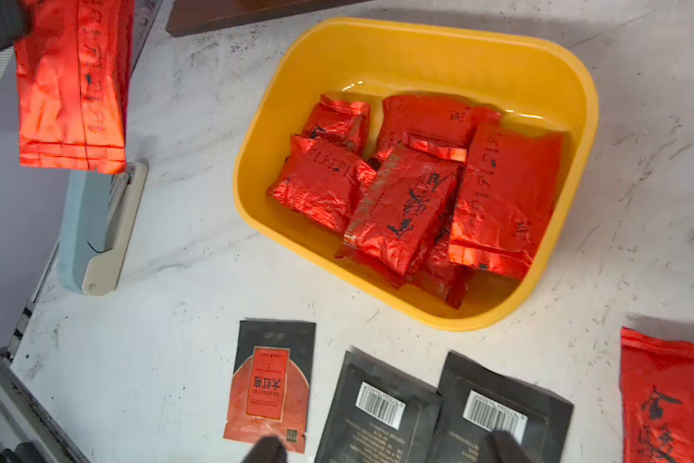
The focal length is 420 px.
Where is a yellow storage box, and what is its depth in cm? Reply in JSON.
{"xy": [435, 32], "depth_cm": 27.2}
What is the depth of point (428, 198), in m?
0.264
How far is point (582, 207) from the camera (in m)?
0.266
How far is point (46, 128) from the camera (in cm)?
21.3
